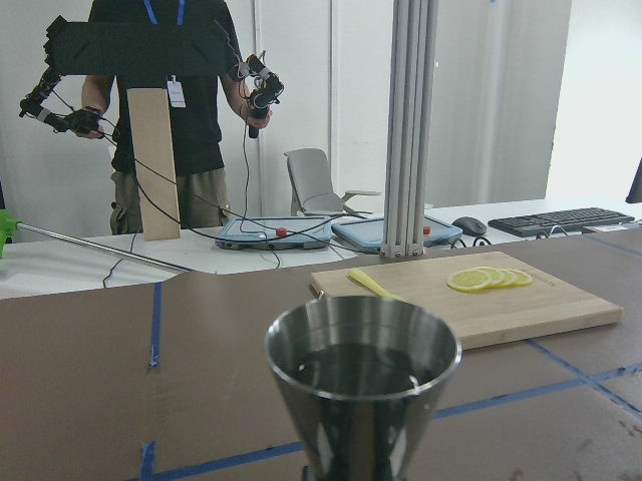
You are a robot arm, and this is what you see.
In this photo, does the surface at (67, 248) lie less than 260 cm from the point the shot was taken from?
yep

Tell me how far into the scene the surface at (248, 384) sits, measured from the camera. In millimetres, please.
It's roughly 448 mm from the lens.

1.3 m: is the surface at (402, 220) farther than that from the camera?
nope

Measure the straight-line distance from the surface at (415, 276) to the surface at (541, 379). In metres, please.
0.244 m or so.

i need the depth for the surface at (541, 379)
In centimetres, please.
Its depth is about 45.1 cm.

